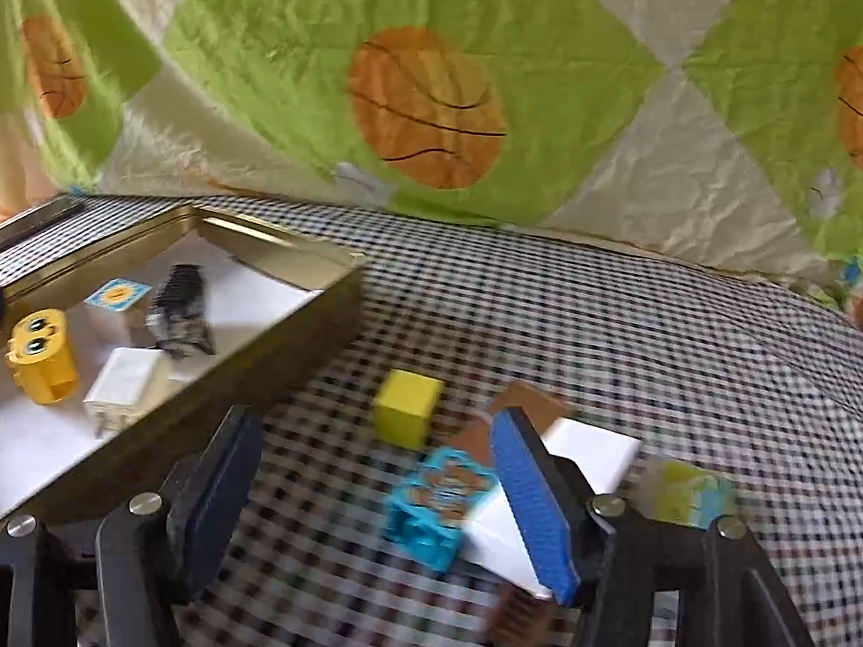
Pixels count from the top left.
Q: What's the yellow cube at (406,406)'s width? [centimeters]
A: 3.0 centimeters
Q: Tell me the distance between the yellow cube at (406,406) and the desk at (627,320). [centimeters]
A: 23.3 centimeters
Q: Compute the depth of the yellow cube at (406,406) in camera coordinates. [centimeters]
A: 21.5 centimeters
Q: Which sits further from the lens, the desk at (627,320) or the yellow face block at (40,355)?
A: the desk
